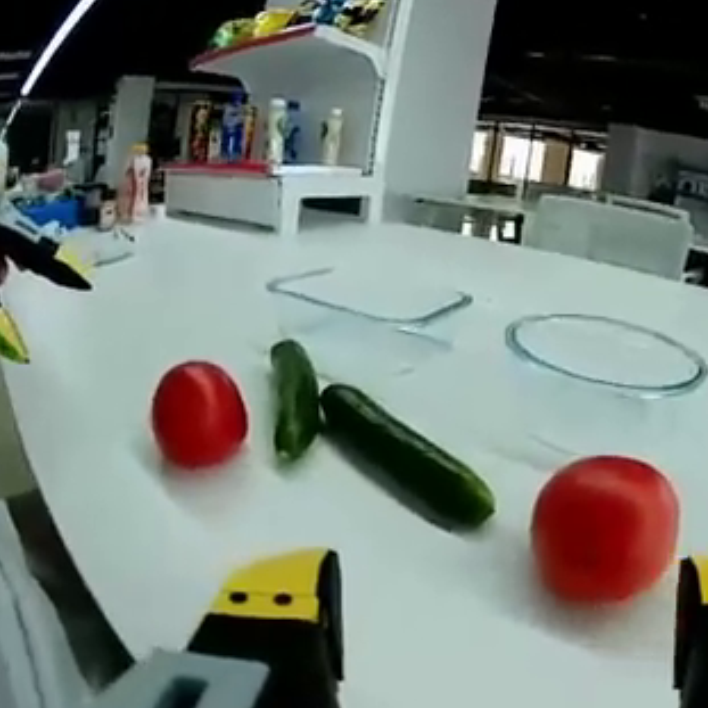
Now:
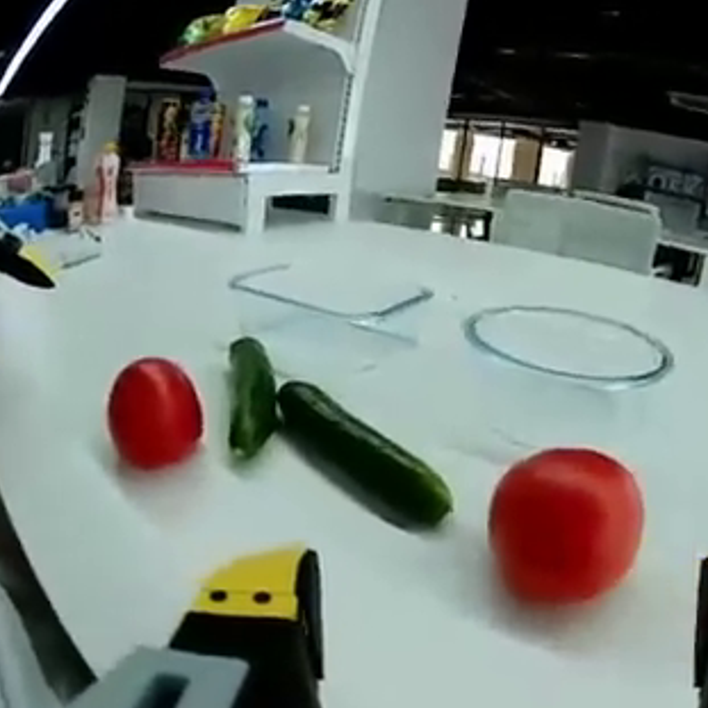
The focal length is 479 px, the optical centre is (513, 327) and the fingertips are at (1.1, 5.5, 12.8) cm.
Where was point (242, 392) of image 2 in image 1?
[285, 395]
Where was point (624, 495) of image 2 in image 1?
[660, 501]
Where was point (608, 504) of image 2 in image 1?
[645, 510]
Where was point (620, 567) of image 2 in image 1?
[655, 571]
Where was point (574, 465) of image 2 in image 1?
[614, 472]
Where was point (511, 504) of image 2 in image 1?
[553, 509]
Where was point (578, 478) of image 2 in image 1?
[618, 485]
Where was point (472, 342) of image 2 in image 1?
[513, 349]
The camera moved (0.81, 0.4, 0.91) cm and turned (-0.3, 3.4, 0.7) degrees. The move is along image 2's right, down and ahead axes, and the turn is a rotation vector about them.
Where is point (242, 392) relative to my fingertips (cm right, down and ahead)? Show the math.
Same point in image 1: (285, 395)
Lens distortion: too large to triangulate
Estimated depth ≈ 28.2 cm
Right of the camera ≈ -18.2 cm
Down from the camera ≈ 4.4 cm
From the fingertips = (right, down, depth) − fingertips = (-18.2, 4.4, 28.2) − (1.1, 5.5, 12.8) = (-19.3, -1.1, 15.4) cm
If I closed now, would that point be between the fingertips? no
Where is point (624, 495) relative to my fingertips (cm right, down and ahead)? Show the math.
Same point in image 1: (660, 501)
Lens distortion: too large to triangulate
Estimated depth ≈ 19.6 cm
Right of the camera ≈ 4.8 cm
Down from the camera ≈ 7.3 cm
From the fingertips = (right, down, depth) − fingertips = (4.8, 7.3, 19.6) − (1.1, 5.5, 12.8) = (3.7, 1.8, 6.8) cm
If I closed now, would that point be between the fingertips? no
